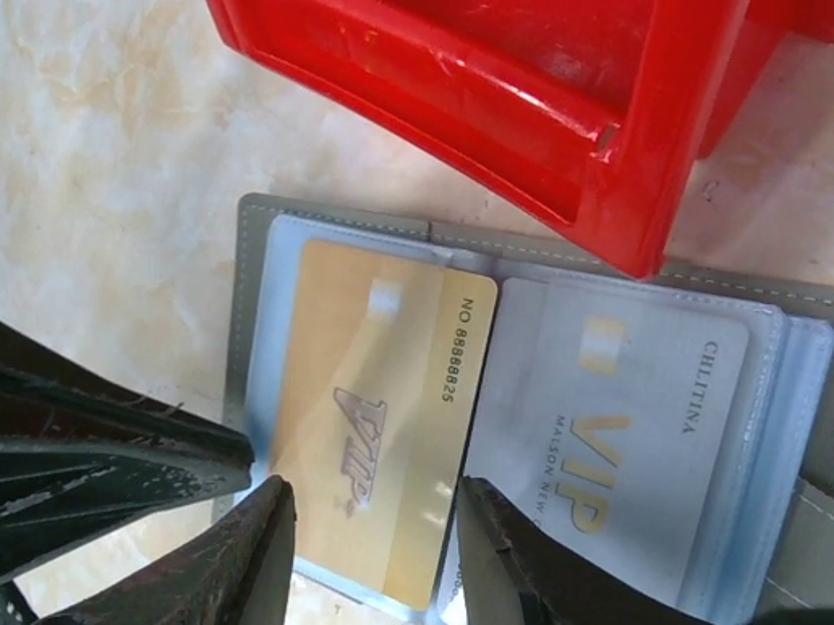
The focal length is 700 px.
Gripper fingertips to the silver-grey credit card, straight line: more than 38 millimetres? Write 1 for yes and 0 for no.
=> 1
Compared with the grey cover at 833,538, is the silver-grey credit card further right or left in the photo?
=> left
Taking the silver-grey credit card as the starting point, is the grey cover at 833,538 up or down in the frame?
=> down
